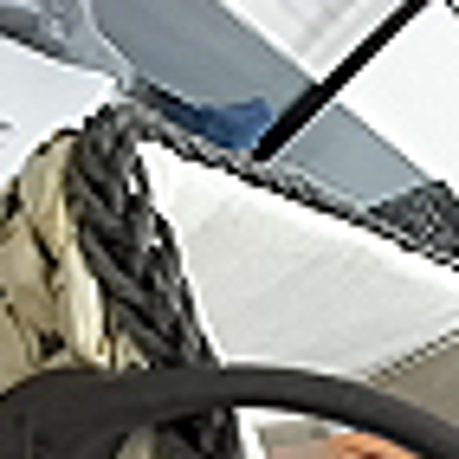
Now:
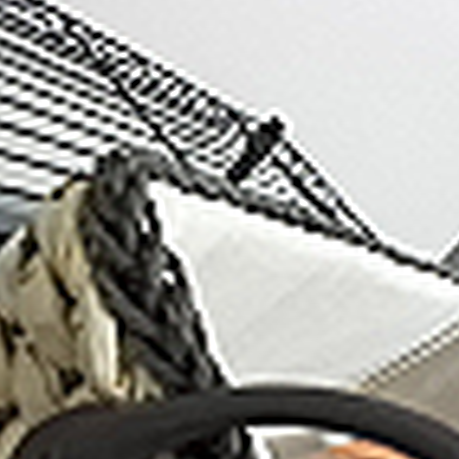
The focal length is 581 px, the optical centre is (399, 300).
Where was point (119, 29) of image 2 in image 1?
out of view
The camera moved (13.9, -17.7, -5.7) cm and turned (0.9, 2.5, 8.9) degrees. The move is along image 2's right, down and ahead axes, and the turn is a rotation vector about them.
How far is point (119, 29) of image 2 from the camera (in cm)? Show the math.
In image 1: out of view, so can't triangulate
Estimated depth ≈ 65.3 cm
